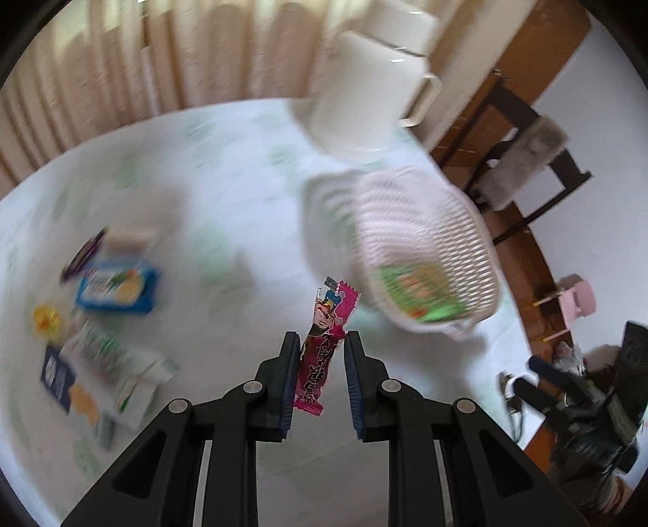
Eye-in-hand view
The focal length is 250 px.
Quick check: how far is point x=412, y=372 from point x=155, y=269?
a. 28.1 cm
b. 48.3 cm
a
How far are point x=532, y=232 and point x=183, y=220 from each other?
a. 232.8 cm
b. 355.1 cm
a
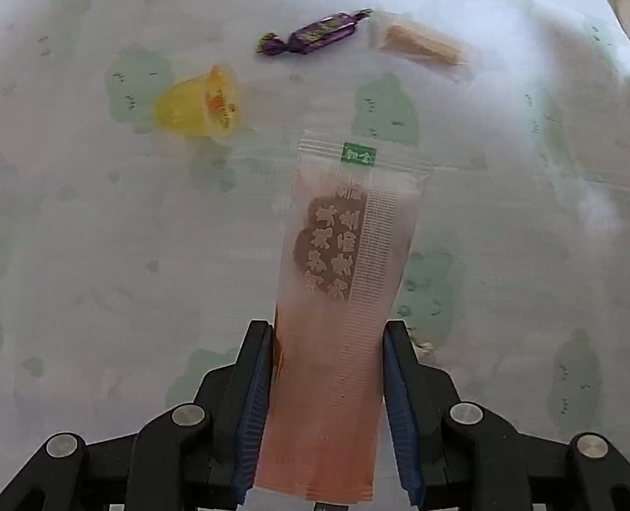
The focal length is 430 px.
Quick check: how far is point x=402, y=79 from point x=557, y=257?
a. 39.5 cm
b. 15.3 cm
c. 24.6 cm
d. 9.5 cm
b
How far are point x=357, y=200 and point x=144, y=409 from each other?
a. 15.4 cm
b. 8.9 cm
a
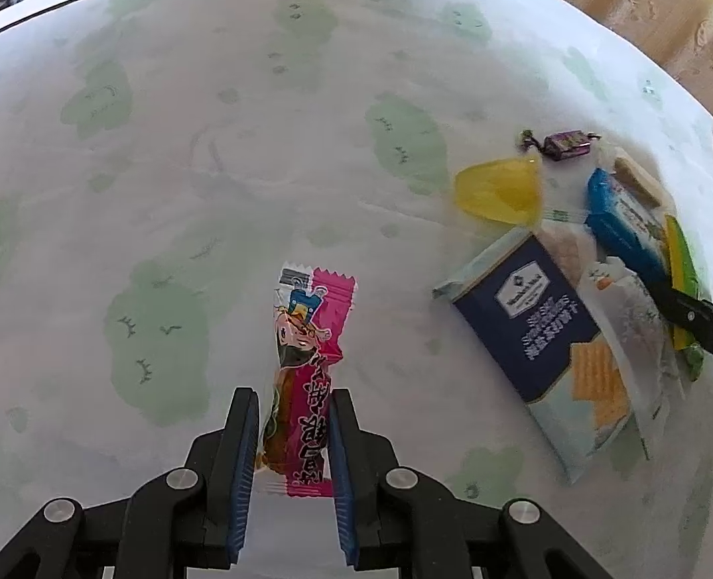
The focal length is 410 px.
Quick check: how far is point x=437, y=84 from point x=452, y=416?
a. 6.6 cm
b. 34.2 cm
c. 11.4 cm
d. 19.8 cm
d
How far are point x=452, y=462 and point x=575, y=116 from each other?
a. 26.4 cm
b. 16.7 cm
a
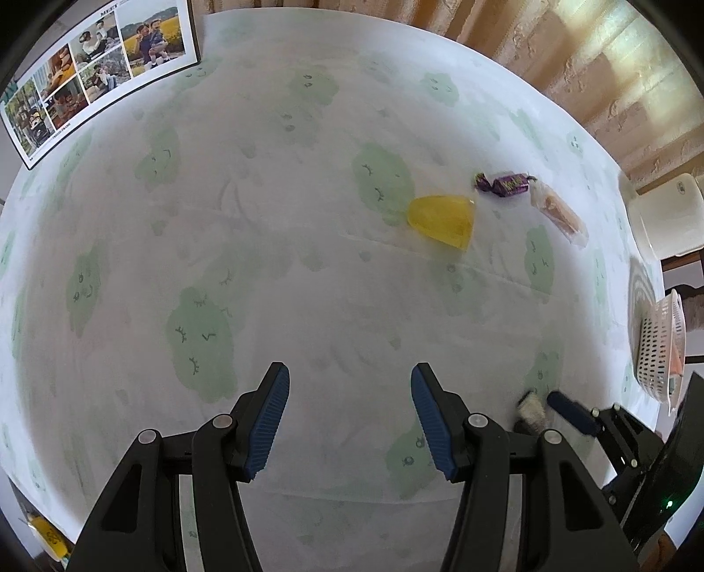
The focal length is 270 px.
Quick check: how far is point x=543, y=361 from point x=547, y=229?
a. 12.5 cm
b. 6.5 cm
a
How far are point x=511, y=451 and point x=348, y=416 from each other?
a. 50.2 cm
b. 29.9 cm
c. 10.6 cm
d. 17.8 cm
c
